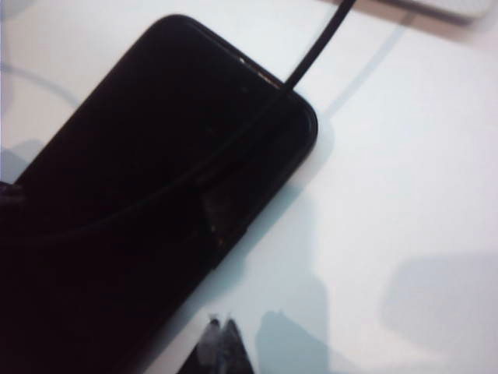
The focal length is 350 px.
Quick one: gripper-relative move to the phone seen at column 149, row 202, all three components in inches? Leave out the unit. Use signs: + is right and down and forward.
-1.2, -0.3, 1.8
